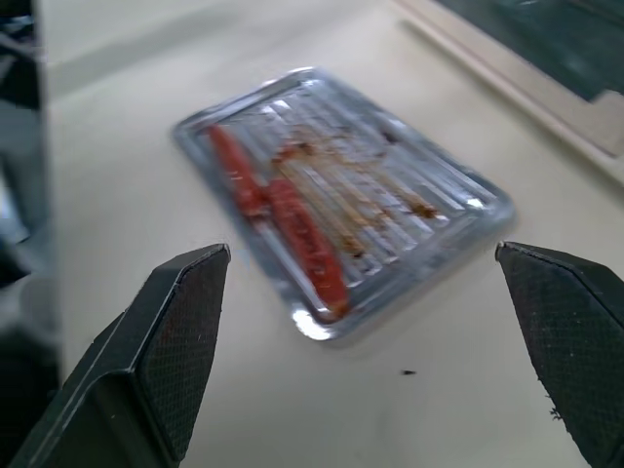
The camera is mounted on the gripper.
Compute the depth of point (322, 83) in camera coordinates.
It's roughly 32.6 cm from the lens.
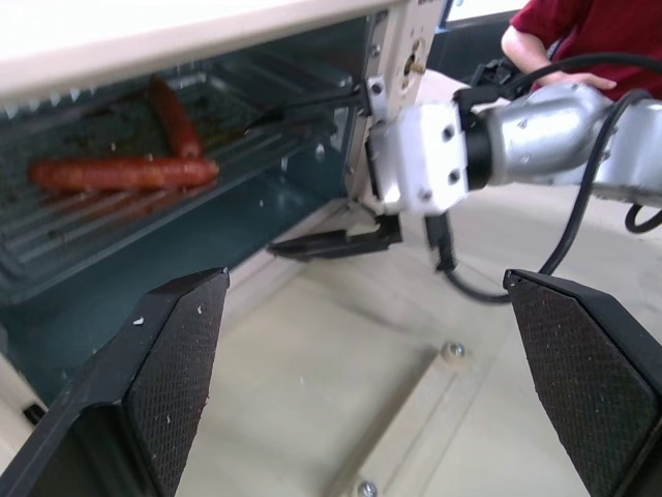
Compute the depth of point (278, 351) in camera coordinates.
It's roughly 25.8 cm from the lens.
